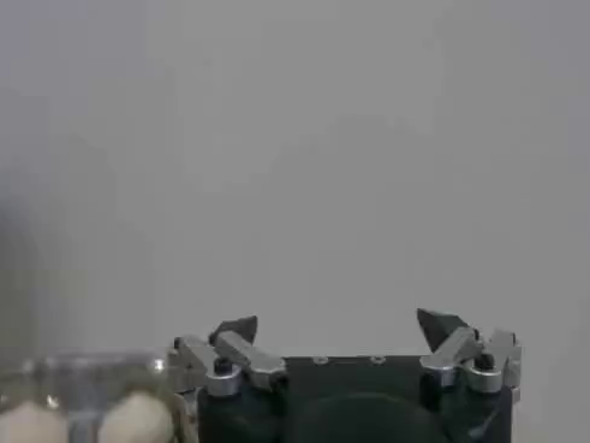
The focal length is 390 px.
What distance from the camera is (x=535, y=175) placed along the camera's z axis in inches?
18.65

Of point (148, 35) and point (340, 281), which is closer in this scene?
point (340, 281)

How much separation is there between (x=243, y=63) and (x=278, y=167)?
0.160 metres

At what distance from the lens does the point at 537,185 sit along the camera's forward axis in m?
0.474

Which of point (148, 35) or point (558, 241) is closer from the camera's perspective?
point (558, 241)

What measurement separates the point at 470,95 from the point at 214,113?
0.357m

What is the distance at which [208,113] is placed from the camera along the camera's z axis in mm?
590

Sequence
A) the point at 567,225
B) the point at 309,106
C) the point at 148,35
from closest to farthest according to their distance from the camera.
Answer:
the point at 567,225 < the point at 309,106 < the point at 148,35

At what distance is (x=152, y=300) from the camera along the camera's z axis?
2.034ft

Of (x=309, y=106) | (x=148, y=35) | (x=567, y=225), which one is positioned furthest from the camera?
(x=148, y=35)

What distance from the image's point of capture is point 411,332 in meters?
0.522

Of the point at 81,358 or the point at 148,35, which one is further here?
the point at 148,35

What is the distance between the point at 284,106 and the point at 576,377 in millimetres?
517

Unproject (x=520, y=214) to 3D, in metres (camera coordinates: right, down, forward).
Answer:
(0.290, -0.009, 0.483)

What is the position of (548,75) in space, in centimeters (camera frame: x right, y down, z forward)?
(30.9, -17.8, 45.6)

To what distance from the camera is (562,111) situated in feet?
1.493

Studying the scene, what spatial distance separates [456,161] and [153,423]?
478mm

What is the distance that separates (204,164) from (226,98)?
0.333 ft

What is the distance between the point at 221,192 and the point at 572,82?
47.9cm

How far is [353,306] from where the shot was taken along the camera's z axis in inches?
21.44

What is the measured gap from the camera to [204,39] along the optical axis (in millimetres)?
587

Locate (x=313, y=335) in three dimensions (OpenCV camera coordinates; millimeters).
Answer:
(27, 163, 560)

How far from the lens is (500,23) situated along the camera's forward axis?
18.53 inches
